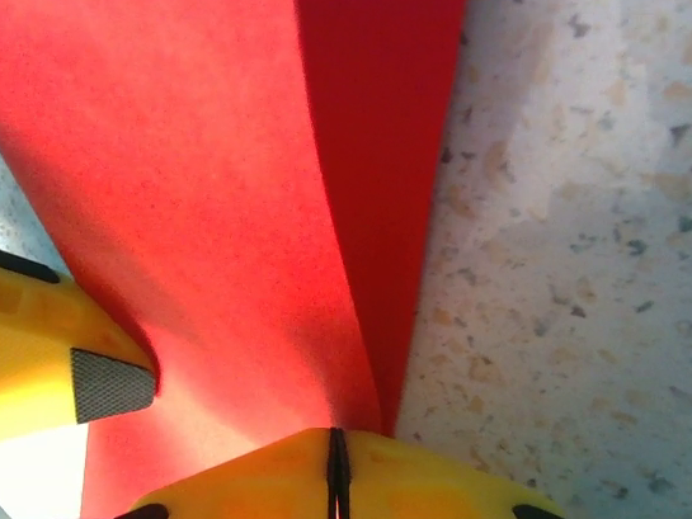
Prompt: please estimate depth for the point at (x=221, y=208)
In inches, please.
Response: 3.5 in from the camera.

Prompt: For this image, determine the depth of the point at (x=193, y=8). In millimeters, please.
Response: 72 mm from the camera.

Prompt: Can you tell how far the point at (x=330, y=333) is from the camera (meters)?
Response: Depth: 0.084 m.

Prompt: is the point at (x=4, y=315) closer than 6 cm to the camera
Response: no

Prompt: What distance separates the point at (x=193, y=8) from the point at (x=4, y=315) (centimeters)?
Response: Straight line: 8.3 cm.

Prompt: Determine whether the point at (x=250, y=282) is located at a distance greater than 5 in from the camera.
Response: no

